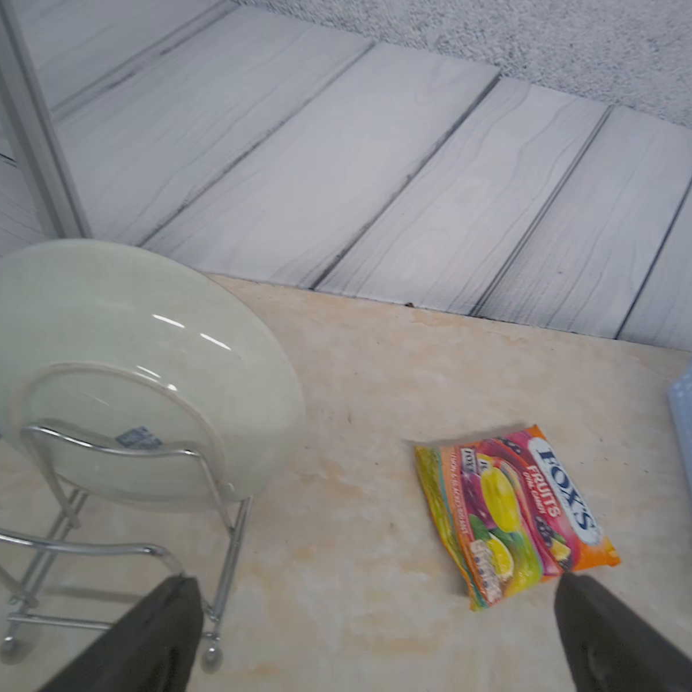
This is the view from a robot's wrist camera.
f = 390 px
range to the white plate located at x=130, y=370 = 165 mm
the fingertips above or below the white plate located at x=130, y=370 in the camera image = below
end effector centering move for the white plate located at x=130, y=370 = left by 101 mm; up by 12 mm
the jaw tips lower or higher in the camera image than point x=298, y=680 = higher
